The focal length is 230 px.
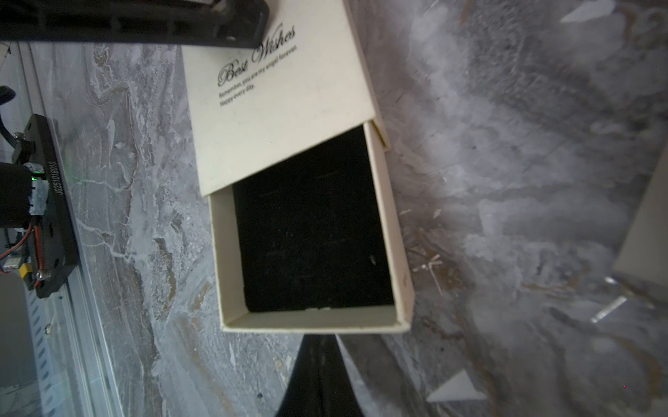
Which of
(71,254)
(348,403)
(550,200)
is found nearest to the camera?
(348,403)

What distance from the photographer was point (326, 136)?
0.274ft

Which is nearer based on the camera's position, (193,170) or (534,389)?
(534,389)

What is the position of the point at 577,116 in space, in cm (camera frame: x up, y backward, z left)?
(2.8, -7.8, -8.6)

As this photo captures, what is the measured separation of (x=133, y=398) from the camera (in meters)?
0.170

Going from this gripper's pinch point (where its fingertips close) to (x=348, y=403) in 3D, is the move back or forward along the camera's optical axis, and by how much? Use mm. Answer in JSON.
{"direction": "back", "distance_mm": 36}

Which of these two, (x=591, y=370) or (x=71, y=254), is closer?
(x=591, y=370)

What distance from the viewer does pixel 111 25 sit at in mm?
69

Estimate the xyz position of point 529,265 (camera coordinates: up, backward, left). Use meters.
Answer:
(-0.019, -0.080, -0.072)

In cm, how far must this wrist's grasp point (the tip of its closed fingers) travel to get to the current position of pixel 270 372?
4.9

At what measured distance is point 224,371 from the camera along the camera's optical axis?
135 millimetres

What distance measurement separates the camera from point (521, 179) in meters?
0.083

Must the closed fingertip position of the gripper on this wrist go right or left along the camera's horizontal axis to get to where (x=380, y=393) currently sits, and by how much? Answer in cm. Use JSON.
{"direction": "right", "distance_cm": 2.5}

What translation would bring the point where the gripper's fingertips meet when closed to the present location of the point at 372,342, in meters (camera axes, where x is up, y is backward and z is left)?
(-0.004, -0.006, -0.022)

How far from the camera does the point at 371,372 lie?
0.329ft

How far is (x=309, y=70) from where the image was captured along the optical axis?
0.087 m

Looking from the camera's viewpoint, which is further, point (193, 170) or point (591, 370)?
point (193, 170)

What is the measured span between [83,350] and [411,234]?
0.289 m

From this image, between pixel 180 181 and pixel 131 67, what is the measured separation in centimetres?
12.4

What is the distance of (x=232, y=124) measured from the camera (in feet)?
0.326

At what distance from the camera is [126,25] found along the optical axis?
0.232ft

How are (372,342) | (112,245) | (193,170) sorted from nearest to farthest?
(372,342), (193,170), (112,245)

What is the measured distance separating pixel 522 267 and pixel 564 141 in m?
0.042

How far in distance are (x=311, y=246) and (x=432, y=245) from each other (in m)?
0.049

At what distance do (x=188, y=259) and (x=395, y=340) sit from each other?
0.439 feet

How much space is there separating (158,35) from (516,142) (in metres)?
0.128

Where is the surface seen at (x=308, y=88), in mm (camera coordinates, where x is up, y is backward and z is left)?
(41, -87, 5)
